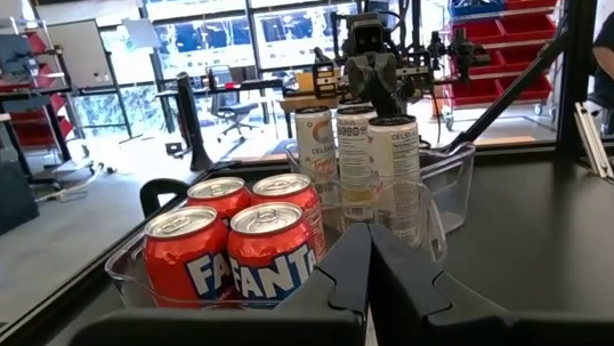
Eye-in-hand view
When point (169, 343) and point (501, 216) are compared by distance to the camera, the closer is point (169, 343).
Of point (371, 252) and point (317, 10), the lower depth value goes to point (371, 252).
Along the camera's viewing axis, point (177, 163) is 316cm out.
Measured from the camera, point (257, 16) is 337cm away.
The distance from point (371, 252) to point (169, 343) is 6cm.
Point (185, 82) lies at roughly 320cm from the camera.
